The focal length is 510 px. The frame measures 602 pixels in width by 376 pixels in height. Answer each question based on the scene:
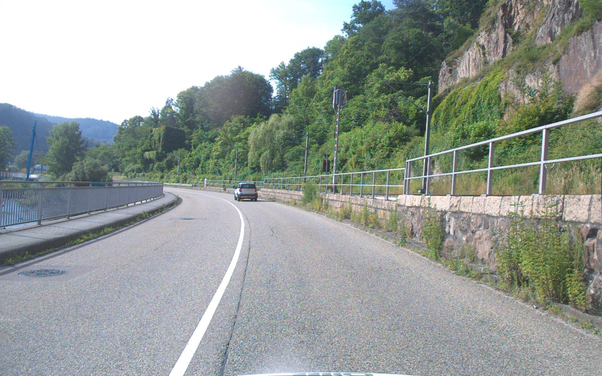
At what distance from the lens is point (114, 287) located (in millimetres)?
7527

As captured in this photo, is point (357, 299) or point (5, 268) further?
point (5, 268)

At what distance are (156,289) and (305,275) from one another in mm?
2488

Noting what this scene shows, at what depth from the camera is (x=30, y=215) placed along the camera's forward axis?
1387cm

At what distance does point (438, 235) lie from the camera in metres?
10.6

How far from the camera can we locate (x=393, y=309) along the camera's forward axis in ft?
20.6

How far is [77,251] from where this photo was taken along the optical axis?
11578 millimetres

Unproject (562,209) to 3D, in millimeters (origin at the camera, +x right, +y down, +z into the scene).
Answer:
(3602, 330, 7106)

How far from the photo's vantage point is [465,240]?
10601mm

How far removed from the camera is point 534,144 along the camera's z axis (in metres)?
25.0

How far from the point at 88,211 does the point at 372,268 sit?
531 inches

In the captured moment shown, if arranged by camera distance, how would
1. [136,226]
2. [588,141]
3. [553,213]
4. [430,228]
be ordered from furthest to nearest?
[588,141] → [136,226] → [430,228] → [553,213]

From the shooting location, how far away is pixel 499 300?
6.94 m

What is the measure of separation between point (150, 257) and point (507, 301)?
716 centimetres

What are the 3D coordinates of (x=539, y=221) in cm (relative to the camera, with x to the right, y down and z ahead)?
(354, 54, 768)

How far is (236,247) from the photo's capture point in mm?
12567

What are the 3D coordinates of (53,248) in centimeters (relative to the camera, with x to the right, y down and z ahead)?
(-585, 140, 1174)

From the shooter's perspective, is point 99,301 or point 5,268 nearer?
point 99,301

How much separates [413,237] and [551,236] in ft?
22.8

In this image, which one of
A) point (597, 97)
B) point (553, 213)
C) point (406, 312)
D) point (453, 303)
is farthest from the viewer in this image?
point (597, 97)

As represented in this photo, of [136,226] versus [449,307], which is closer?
[449,307]

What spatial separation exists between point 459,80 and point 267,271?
52222 millimetres

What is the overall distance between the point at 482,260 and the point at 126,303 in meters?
6.49
